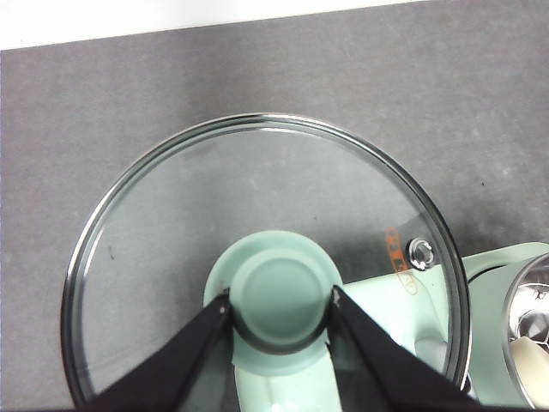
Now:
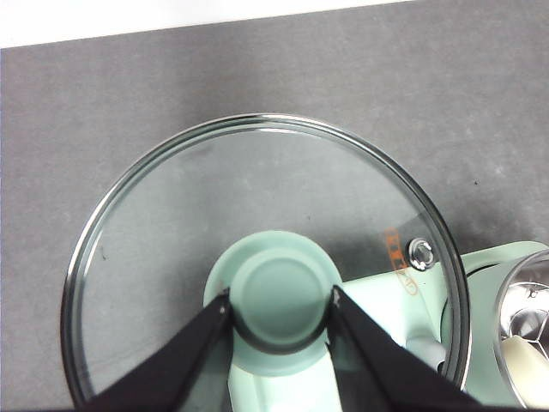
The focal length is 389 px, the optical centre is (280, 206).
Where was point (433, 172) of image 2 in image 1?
[440, 173]
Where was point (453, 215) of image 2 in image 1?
[460, 216]
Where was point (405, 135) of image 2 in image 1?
[412, 135]
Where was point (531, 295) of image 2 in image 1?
[539, 296]
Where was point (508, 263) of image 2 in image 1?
[515, 264]
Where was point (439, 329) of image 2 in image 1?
[447, 330]
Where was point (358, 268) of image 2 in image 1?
[365, 268]
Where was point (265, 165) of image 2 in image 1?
[272, 165]
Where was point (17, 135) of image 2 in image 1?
[26, 135]
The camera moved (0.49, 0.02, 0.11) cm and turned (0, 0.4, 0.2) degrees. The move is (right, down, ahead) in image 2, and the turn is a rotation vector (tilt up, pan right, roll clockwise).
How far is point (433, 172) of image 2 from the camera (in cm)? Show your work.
Same point in image 1: (440, 173)
Lens distortion: small
Corrected for the turn = (440, 173) rotated by (0, -0.4, -0.2) degrees = (437, 173)
Shift in x = 437 - 433 = 4 px, too small to triangulate
Estimated depth ≈ 49.9 cm
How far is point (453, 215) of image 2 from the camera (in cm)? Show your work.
Same point in image 1: (460, 216)
Lens distortion: small
Corrected for the turn = (460, 216) rotated by (0, -0.4, -0.2) degrees = (457, 215)
Shift in x = 457 - 453 = 4 px, too small to triangulate
Estimated depth ≈ 48.5 cm
